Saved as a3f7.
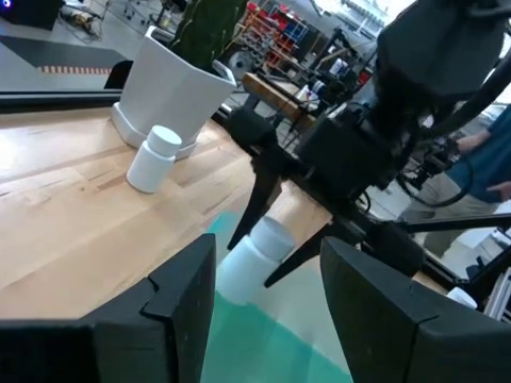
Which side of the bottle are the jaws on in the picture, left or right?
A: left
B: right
B
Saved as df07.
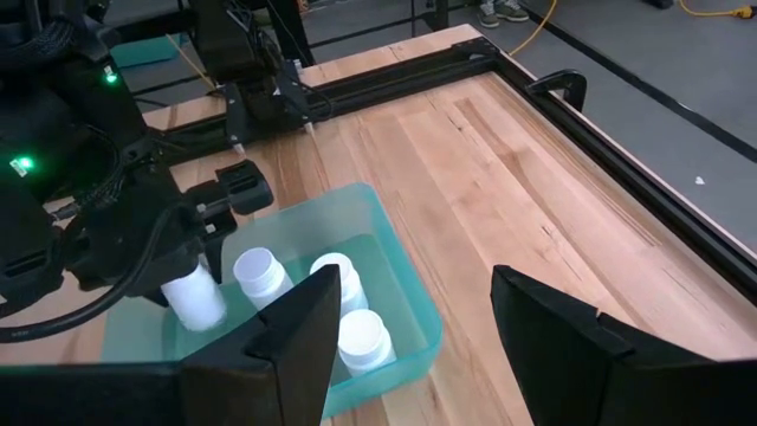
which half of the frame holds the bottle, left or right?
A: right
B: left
B
